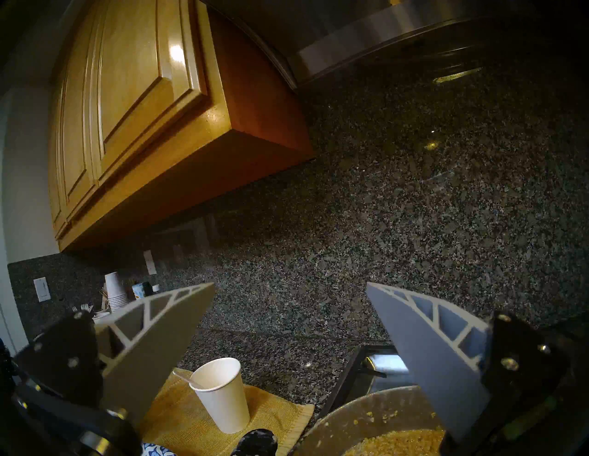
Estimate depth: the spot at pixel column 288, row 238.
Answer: 58.6 cm.
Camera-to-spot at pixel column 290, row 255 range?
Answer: 59.1 cm.
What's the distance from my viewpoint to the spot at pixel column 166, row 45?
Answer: 29.5 cm.
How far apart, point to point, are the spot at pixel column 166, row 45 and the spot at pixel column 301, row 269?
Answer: 53.7 cm.
